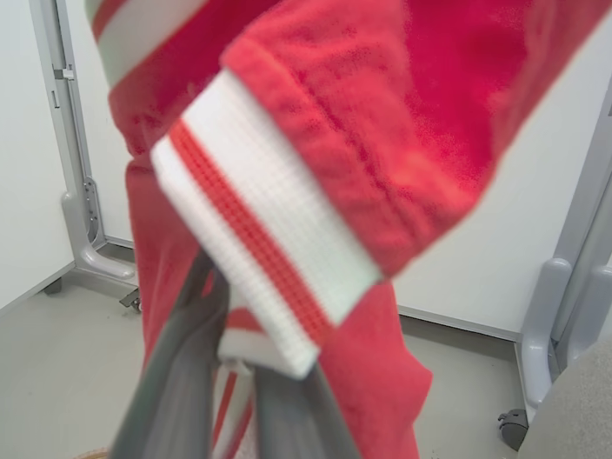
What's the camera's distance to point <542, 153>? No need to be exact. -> approximately 715 millimetres
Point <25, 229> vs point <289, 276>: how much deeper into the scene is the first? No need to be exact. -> approximately 704 millimetres
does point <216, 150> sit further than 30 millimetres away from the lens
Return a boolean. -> true
